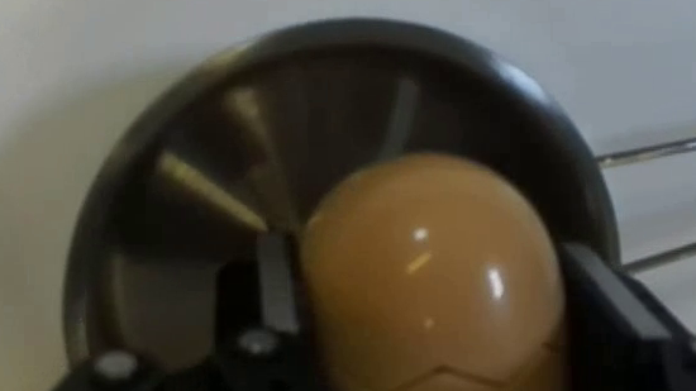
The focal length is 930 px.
(1) Is there an orange-tan egg in view? Answer in JSON.
Solution: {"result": true}
(2) Do you see a small silver pan anywhere? Answer in JSON.
Solution: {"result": true}
